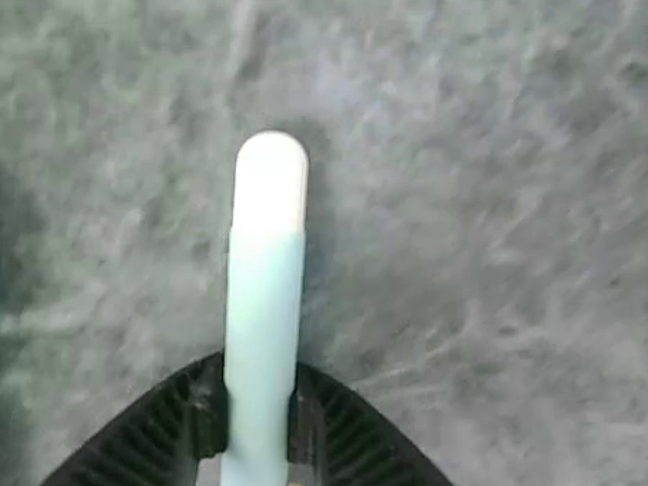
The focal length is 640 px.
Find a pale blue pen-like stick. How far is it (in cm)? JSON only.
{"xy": [269, 183], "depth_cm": 10.0}
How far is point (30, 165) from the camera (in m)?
0.106
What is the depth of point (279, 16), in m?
0.097
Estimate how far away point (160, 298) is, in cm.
11.4
